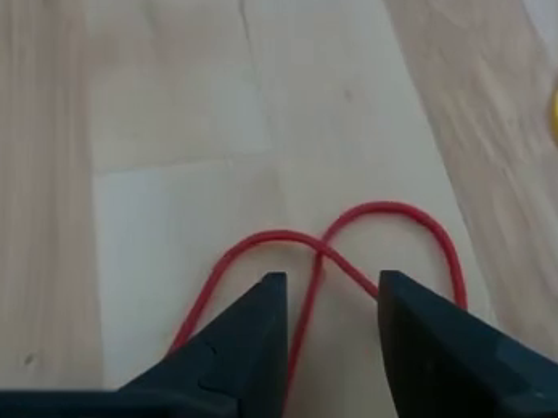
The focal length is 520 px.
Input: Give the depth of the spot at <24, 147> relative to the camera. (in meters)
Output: 0.127 meters.
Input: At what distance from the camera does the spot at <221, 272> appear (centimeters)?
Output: 11.7 centimeters.
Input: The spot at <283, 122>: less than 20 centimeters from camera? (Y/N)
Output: Y.
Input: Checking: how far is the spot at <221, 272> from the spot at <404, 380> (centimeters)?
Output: 4.7 centimeters.
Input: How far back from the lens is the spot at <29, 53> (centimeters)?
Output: 13.9 centimeters.
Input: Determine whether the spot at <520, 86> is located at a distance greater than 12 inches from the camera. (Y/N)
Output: N.
